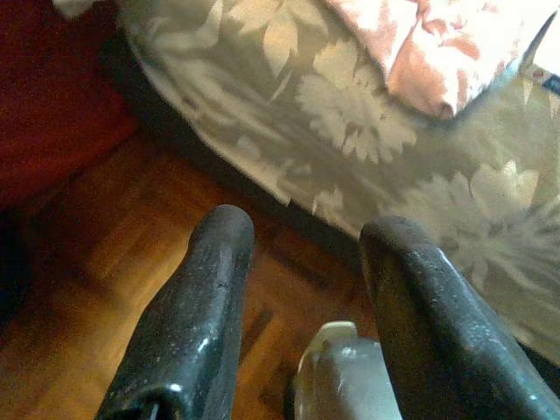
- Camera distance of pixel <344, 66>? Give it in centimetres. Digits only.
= 27.2
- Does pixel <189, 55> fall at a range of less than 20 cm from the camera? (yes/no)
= No
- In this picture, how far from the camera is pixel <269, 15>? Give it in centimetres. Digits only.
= 27.8
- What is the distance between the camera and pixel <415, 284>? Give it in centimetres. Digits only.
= 6.6
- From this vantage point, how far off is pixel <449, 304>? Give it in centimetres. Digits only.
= 6.0
